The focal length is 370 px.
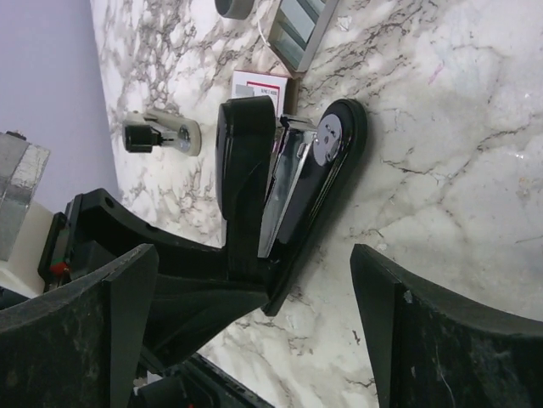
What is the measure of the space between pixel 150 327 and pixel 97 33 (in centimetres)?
65.4

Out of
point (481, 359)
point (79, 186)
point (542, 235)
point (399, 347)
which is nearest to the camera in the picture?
point (481, 359)

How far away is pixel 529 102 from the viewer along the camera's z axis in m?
0.135

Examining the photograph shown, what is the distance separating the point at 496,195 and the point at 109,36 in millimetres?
648

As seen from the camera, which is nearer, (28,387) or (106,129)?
(28,387)

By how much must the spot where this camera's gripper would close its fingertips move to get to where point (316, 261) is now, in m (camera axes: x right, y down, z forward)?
(0.037, 0.019, 0.100)

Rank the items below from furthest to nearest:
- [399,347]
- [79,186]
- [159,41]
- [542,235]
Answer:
[79,186]
[159,41]
[542,235]
[399,347]

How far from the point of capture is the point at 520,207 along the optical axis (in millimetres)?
143

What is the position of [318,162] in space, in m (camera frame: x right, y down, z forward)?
(0.027, -0.024, 0.213)

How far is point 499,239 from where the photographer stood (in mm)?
151

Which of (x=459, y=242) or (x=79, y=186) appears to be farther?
(x=79, y=186)

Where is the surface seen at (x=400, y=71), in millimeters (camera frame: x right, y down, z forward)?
(62, -63, 177)

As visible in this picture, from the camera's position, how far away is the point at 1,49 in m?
0.654

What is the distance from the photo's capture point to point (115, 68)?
1.984ft

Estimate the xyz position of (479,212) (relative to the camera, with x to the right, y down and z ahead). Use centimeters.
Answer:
(8.8, 0.3, 15.6)

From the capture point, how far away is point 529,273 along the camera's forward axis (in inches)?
5.63

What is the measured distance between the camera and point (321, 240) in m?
0.242

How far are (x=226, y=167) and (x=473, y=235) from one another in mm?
117

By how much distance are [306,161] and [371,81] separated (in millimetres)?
58

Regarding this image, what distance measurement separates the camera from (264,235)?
25.6cm

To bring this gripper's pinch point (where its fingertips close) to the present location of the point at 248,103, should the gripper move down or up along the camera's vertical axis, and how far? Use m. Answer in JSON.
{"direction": "up", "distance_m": 0.067}

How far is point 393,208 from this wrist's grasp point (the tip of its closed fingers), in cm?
8.3

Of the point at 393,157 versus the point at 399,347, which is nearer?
the point at 399,347

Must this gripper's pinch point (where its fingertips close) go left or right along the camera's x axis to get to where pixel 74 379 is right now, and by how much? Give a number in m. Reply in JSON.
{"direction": "left", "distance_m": 0.040}

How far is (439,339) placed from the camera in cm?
7.5

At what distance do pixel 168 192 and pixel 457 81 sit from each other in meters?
0.383
